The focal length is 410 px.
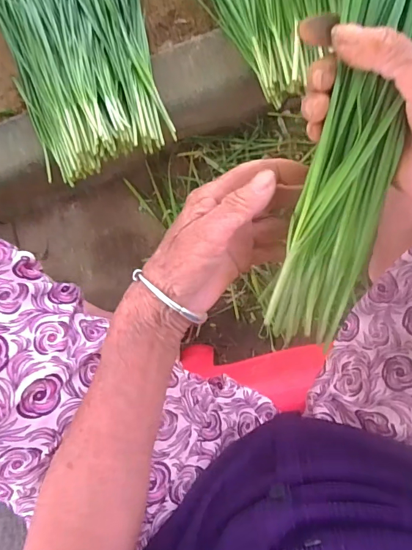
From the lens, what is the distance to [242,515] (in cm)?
27.8

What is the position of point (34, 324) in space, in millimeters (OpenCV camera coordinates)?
(-128, 37, 307)

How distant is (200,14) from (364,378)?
56.6 centimetres

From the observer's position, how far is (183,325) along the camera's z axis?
28.6 cm

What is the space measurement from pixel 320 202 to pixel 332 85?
0.066 metres

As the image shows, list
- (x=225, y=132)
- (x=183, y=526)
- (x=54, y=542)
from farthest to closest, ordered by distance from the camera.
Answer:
(x=225, y=132)
(x=183, y=526)
(x=54, y=542)

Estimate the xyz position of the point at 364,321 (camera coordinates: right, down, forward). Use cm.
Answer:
(14.4, 4.2, 37.4)

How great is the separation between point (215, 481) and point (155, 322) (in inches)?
5.28

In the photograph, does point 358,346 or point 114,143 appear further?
point 114,143

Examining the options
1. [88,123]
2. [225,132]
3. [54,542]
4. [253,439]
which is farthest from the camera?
[225,132]

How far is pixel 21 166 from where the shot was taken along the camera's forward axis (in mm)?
669

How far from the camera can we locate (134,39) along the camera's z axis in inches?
23.83

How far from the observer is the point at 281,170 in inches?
11.35

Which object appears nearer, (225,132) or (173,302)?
(173,302)

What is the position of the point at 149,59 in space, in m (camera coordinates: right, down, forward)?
(-0.083, -0.317, 0.610)

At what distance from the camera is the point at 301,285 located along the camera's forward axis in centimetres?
28.8

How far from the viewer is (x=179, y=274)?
0.841ft

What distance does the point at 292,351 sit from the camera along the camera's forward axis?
451mm

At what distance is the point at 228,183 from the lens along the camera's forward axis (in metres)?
0.283

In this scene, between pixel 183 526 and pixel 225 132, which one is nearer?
pixel 183 526

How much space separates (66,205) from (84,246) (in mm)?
87

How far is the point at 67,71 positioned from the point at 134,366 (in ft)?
1.543

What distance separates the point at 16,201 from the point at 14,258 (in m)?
0.543
